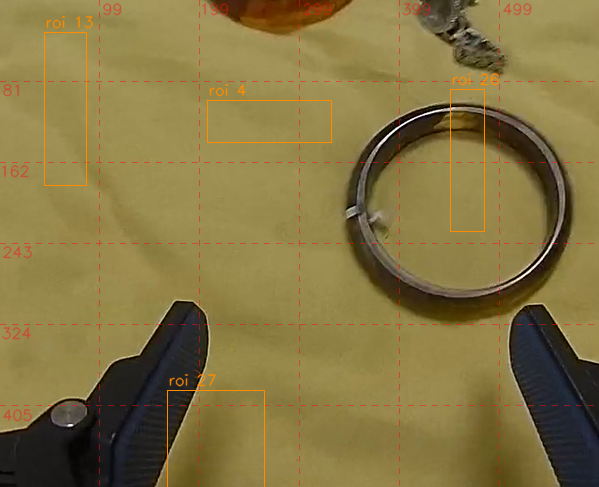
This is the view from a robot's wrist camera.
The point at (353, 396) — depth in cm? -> approximately 15.1 cm
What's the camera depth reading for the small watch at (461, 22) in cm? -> approximately 19.3 cm
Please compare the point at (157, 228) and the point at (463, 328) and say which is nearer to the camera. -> the point at (463, 328)
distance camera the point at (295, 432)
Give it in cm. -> approximately 14.9 cm
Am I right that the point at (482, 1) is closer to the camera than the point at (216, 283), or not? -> nope
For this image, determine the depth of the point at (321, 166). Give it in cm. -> approximately 17.8 cm
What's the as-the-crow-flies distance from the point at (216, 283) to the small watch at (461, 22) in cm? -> approximately 14.3 cm
